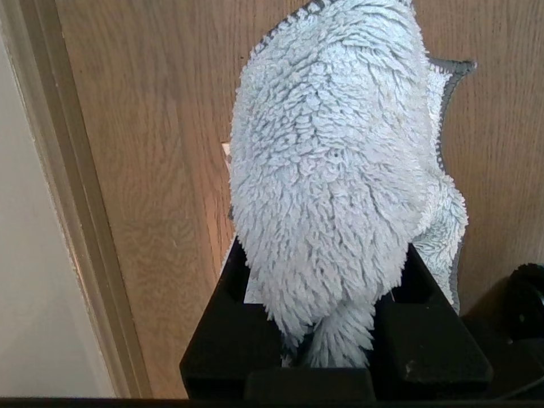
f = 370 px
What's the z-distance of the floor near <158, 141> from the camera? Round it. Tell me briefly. Maybe 19 inches.
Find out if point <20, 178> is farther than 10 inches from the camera yes
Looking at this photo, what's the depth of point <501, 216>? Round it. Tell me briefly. The depth is 20 inches.
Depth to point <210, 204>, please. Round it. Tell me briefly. I'd estimate 20 inches.
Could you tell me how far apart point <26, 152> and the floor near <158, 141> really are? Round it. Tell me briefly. That's roughly 6 inches.
